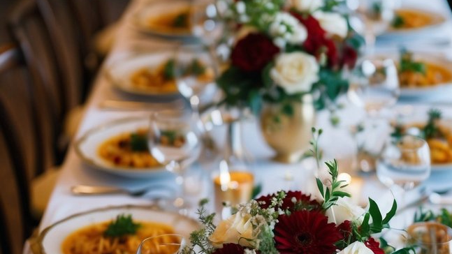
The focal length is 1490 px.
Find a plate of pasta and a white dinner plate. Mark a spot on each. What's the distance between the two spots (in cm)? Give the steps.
Plate of pasta: pixel (105, 238), depth ≈ 236.8 cm
White dinner plate: pixel (95, 217), depth ≈ 247.9 cm
Difference across the image ≈ 5.0 cm
Depth difference = 247.9 − 236.8 = 11.1 cm
Straight-line distance = √(difference across the image² + depth difference²) = √(5.0² + 11.1²) = 12.2 cm
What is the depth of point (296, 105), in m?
2.646
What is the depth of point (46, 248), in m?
2.367
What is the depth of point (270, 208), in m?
1.877
